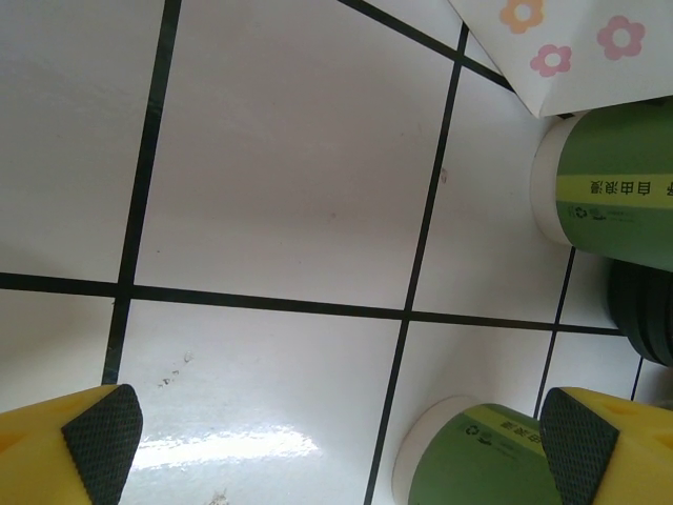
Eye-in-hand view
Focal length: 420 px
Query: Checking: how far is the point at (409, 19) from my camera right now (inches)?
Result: Close to 5.6 inches.
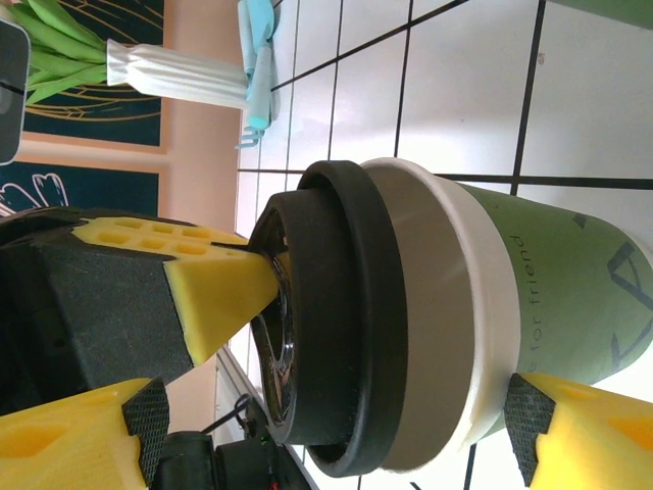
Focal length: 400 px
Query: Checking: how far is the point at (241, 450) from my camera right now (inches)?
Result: Close to 18.1 inches.
